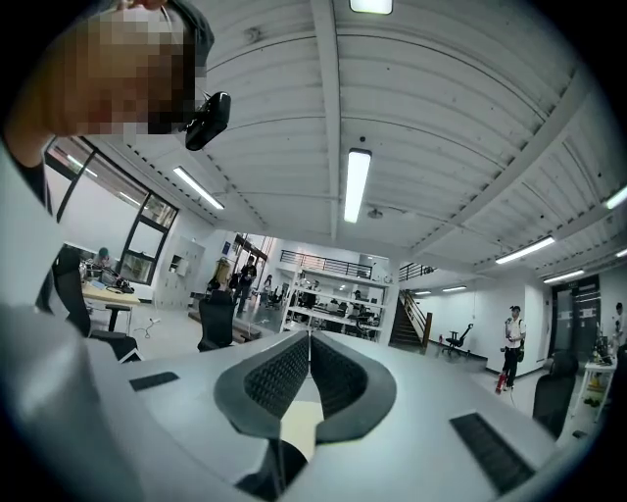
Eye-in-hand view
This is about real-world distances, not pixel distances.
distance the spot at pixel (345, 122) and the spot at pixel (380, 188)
103.5 centimeters
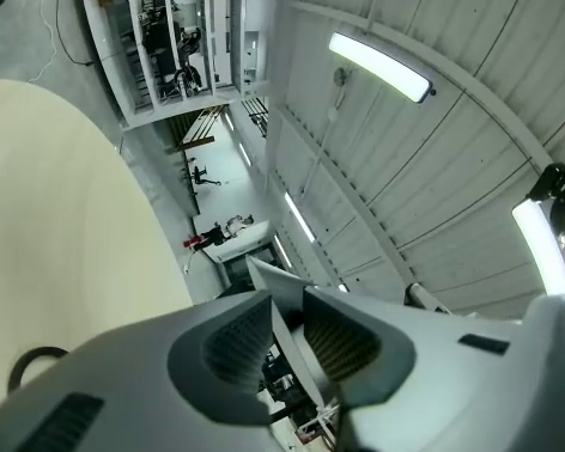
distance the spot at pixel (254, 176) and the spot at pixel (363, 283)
353.6 centimeters
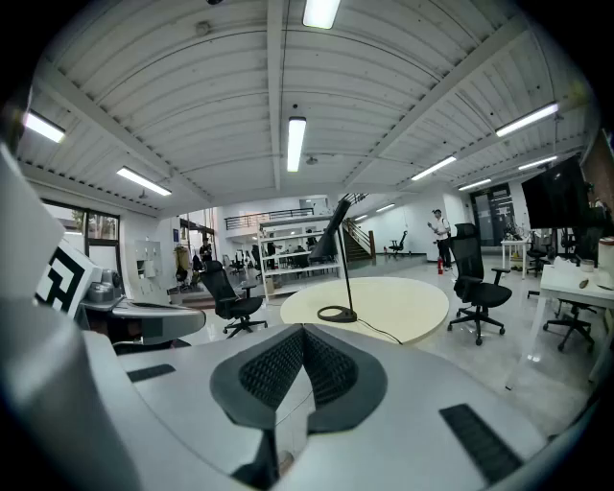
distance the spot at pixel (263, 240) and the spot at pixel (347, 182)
278.7 centimeters
